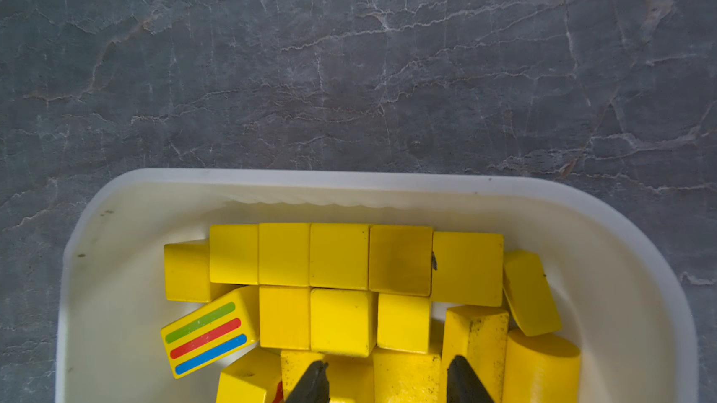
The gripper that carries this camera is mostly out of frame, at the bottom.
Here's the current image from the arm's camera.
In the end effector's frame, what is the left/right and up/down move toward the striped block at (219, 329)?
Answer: left: 9.1cm; down: 3.0cm
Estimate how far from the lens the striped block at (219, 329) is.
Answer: 15.4cm
